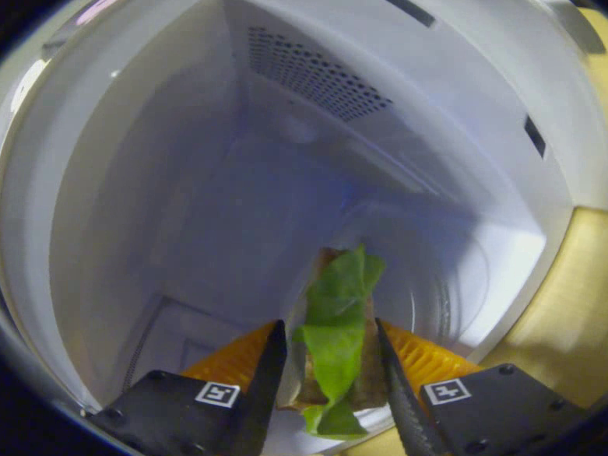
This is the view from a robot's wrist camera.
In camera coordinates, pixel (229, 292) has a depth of 34.8 centimetres.
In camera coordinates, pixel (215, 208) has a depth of 33.1 centimetres.
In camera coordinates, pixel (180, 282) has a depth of 32.9 centimetres.
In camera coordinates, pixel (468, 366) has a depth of 7.1 centimetres.
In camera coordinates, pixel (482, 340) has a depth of 10.0 centimetres.
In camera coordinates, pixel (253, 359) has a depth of 9.1 centimetres.
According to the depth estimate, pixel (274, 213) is 34.1 centimetres from the camera.
